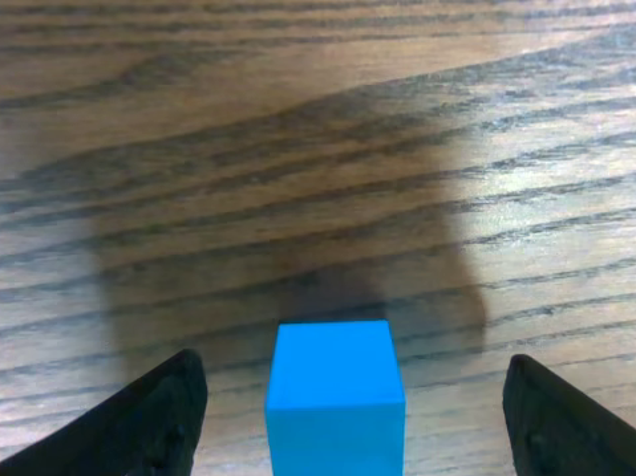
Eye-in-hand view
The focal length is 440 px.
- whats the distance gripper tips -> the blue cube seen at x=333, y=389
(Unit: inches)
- 1.0 in
